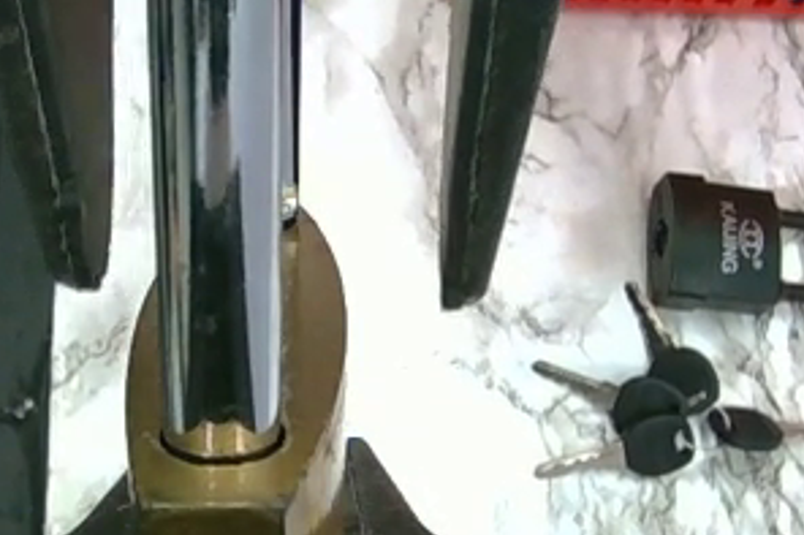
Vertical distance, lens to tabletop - 43 cm
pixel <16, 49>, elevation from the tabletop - 33 cm
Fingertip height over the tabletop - 28 cm
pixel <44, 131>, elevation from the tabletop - 33 cm
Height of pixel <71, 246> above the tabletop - 31 cm
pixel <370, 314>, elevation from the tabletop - 0 cm
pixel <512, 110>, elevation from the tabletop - 33 cm
